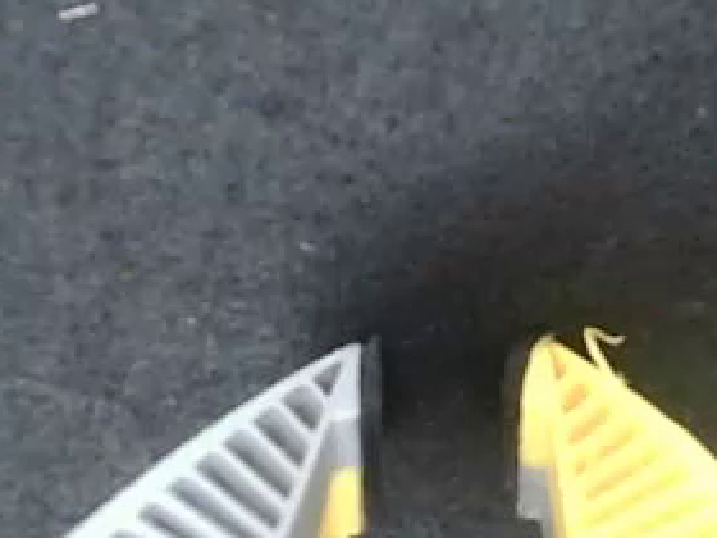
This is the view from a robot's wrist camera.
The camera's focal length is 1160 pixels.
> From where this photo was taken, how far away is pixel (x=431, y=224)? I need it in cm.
11.2 cm or so.
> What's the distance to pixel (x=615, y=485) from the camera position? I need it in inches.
About 3.9 in.
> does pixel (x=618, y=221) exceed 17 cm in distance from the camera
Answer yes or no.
No.
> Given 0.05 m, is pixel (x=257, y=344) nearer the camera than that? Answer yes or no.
No.
